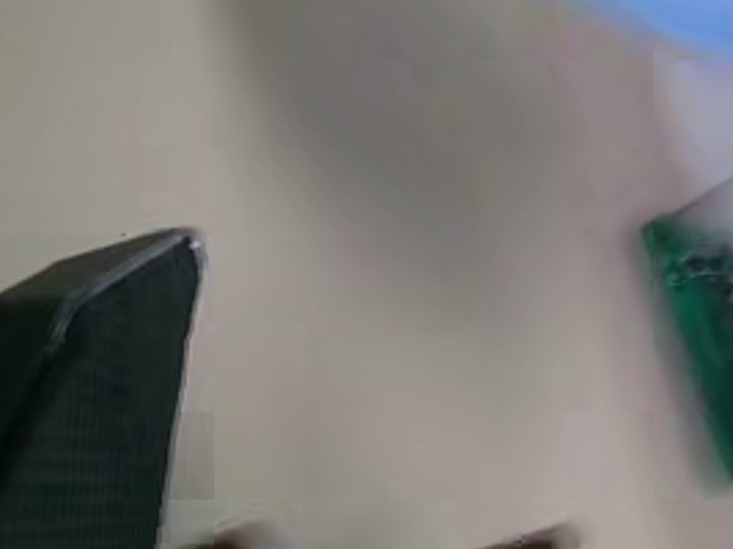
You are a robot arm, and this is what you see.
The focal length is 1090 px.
Input: Quick one: depth of pixel x=599, y=220?
A) 40.4 inches
B) 7.2 inches
C) 22.7 inches
D) 12.7 inches
Output: C
Input: Give me the depth of pixel x=26, y=410.
A) 1.6 inches
B) 2.7 inches
Output: B
Input: Which is the far one, pixel x=12, y=363 or pixel x=665, y=303?
A) pixel x=665, y=303
B) pixel x=12, y=363
Output: A
Input: How far would I have to move to get from pixel x=599, y=220 to pixel x=94, y=273 in a straight line?
A) 34.8 inches
B) 20.2 inches
Output: B
Input: In this image, is pixel x=94, y=273 over 1.8 inches away from the camera?
A) Yes
B) No
Output: A
Input: checking depth order, pixel x=704, y=292 or pixel x=108, y=289 nearer the camera?
A) pixel x=704, y=292
B) pixel x=108, y=289
Output: B
